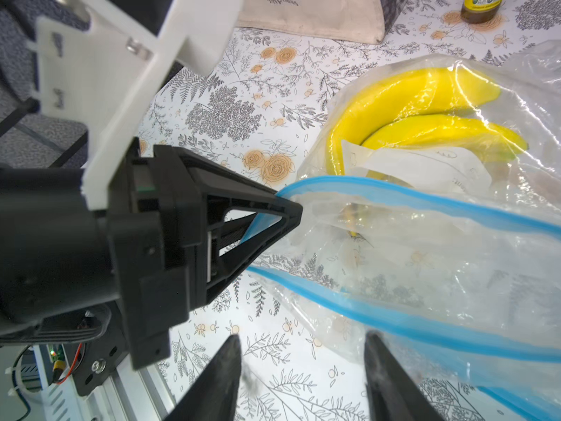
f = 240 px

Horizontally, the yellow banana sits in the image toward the right.
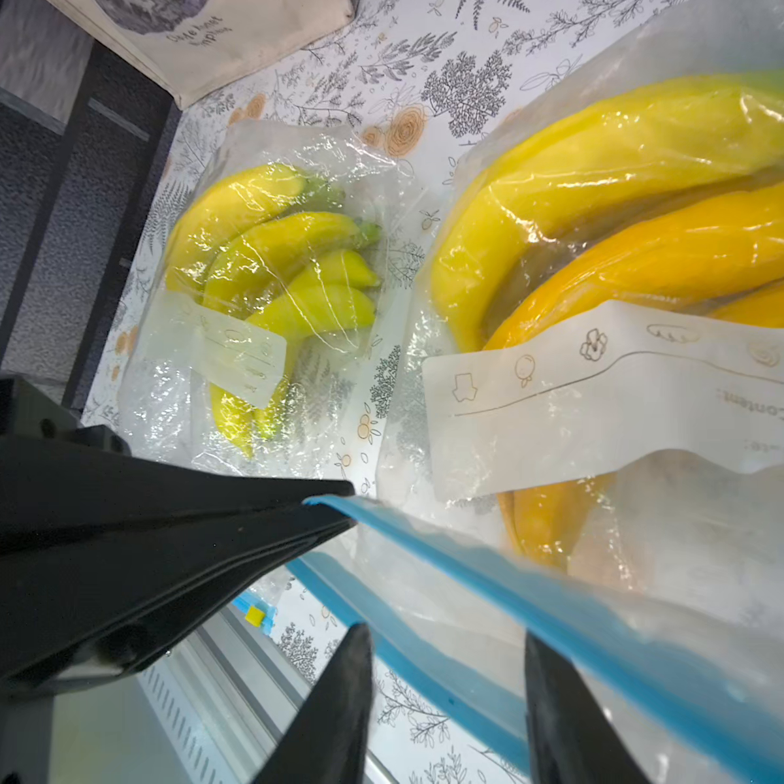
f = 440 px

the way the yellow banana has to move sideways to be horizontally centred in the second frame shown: left.
